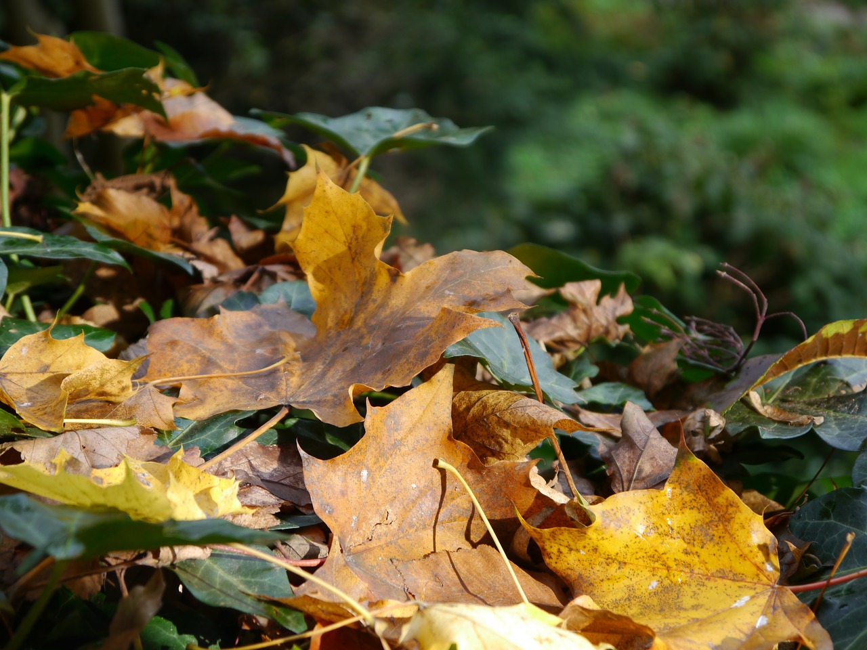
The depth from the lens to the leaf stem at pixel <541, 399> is 0.309m.
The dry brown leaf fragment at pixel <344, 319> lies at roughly 0.330m from the camera.
